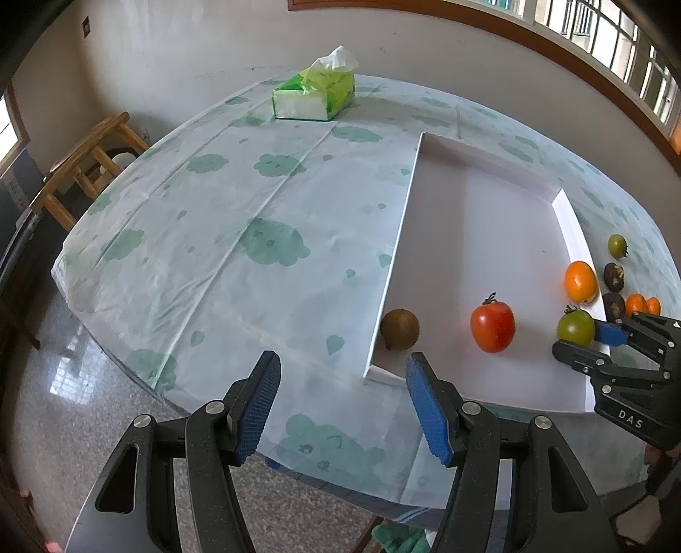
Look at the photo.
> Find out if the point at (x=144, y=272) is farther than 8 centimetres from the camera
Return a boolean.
true
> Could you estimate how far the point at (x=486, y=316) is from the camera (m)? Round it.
0.15 metres
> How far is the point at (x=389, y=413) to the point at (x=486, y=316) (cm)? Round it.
9 centimetres
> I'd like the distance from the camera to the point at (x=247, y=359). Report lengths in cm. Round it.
16 centimetres
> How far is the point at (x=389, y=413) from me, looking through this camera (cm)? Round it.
15 centimetres
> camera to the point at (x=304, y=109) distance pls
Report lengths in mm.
324 millimetres
